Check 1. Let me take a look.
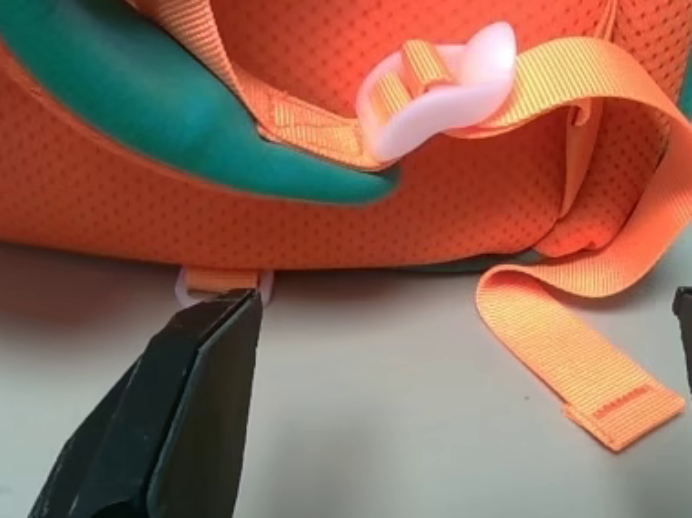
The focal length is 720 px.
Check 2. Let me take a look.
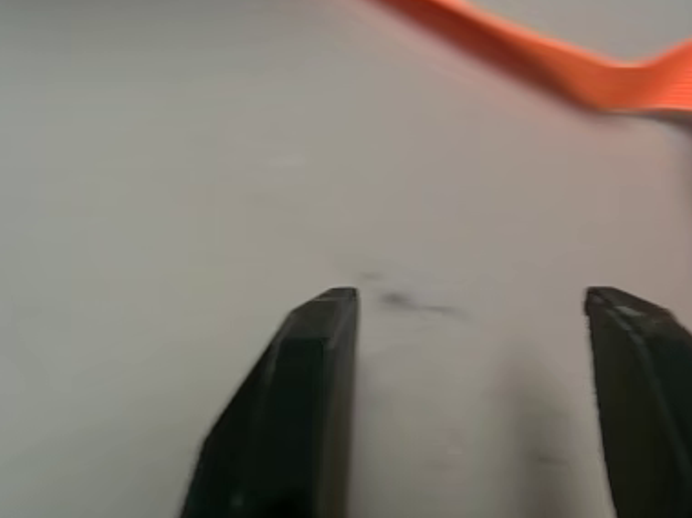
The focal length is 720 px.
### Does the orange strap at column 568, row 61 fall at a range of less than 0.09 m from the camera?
no

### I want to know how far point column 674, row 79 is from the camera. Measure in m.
around 0.192 m

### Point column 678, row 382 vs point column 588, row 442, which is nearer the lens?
point column 678, row 382

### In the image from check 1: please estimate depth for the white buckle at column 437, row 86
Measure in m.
around 0.150 m

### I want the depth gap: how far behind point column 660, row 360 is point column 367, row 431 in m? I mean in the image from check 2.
around 0.045 m

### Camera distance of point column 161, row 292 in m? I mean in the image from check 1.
around 0.212 m

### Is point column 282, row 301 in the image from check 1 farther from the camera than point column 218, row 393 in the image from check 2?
yes

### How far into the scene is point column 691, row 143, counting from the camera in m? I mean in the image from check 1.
around 0.171 m

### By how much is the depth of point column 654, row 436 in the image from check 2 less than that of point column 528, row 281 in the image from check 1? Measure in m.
0.122 m

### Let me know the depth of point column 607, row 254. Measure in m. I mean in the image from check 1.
around 0.202 m

